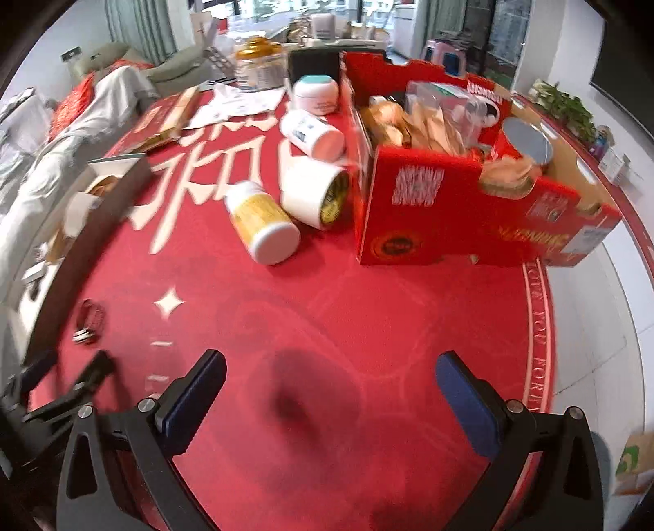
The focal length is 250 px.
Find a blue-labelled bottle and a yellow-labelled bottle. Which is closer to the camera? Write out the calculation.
Blue-labelled bottle: at (312, 134), depth ≈ 20.3 cm
Yellow-labelled bottle: at (262, 223), depth ≈ 14.9 cm
Comparison: 14.9 < 20.3
Closer to the camera: yellow-labelled bottle
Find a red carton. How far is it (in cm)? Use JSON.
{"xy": [470, 219], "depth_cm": 12.8}
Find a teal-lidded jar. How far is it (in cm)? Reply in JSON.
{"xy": [316, 94], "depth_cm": 25.8}
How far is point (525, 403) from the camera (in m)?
0.121
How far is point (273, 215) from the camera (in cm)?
15.4
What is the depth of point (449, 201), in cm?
11.6
